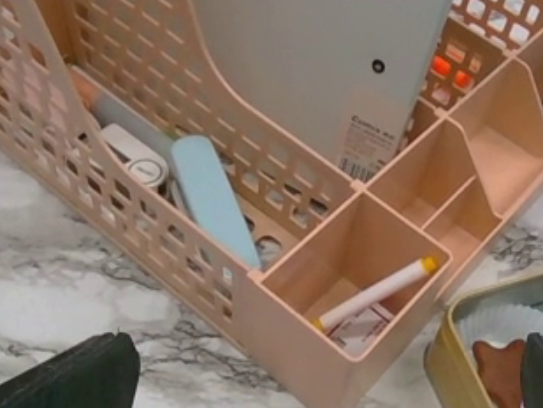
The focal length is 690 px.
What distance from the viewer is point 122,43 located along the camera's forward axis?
460 millimetres

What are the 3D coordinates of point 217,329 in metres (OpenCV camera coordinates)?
(-0.032, 0.075, 0.411)

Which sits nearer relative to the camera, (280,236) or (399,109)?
(399,109)

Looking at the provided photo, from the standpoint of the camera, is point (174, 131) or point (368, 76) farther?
point (174, 131)

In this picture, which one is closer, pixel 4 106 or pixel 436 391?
pixel 436 391

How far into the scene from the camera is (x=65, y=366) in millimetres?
122

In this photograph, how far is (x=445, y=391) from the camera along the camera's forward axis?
37.9cm

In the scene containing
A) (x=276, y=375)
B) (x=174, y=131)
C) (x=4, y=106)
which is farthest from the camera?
(x=174, y=131)

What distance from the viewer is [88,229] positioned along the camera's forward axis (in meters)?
0.454

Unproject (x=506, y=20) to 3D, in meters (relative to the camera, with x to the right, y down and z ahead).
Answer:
(0.181, -0.141, 0.524)

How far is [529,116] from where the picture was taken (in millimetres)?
460

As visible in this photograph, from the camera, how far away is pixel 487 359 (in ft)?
1.267

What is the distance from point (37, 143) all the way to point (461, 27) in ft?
0.917

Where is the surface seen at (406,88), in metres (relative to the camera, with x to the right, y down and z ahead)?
(0.076, -0.064, 0.388)

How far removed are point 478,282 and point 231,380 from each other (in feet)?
0.571

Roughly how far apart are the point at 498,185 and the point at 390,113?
0.360 ft

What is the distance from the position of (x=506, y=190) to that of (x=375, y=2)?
165mm

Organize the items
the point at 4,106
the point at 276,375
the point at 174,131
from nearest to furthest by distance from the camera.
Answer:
1. the point at 276,375
2. the point at 4,106
3. the point at 174,131

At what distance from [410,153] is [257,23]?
11.8 cm

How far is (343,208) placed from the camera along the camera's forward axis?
363mm

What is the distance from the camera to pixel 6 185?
0.473 m

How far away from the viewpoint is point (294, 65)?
1.374 feet

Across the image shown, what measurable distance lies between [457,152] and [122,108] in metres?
0.225
